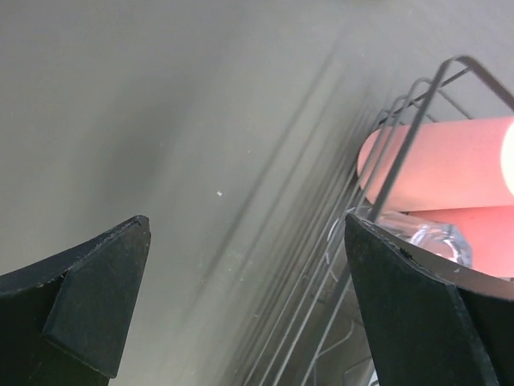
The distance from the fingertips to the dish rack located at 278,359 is 23 cm.
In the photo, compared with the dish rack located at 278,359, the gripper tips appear higher.
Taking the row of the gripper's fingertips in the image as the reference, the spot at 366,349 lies below it.
